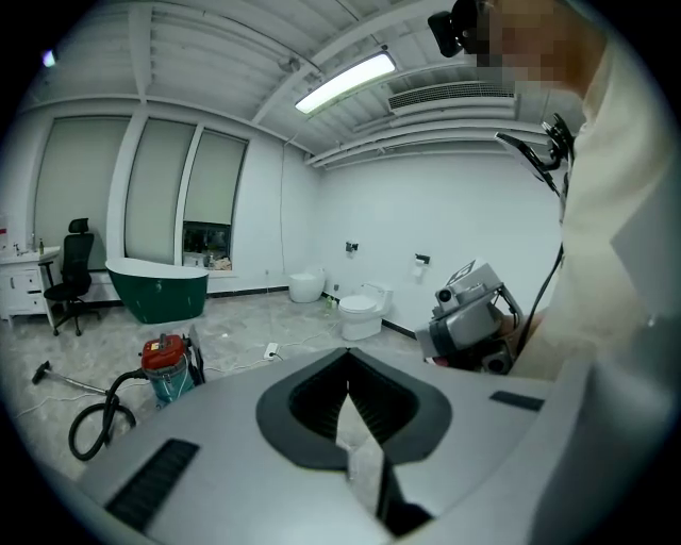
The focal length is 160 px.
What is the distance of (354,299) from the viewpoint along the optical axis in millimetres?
1909

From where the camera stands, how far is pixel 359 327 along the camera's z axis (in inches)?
71.25

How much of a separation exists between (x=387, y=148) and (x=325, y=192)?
1.413 m

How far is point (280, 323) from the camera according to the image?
6.243ft

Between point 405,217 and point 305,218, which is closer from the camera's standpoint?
point 405,217

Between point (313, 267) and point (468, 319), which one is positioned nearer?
point (468, 319)

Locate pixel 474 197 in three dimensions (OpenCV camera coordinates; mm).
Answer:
(1492, -859, 1460)

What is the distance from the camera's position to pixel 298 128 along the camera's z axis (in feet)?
6.789

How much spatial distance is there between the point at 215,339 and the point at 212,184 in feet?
7.127

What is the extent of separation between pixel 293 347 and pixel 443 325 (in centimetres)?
168.5

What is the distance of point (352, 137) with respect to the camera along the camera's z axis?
2.235 meters

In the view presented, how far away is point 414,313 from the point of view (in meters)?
1.965

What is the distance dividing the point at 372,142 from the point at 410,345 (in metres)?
2.783

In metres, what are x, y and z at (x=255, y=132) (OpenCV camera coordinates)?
(-1.421, -2.255, 1.923)

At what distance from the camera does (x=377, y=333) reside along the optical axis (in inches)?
79.60

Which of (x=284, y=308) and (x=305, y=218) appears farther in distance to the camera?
(x=305, y=218)

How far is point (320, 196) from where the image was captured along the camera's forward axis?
301.0 centimetres

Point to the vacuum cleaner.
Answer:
(164, 366)
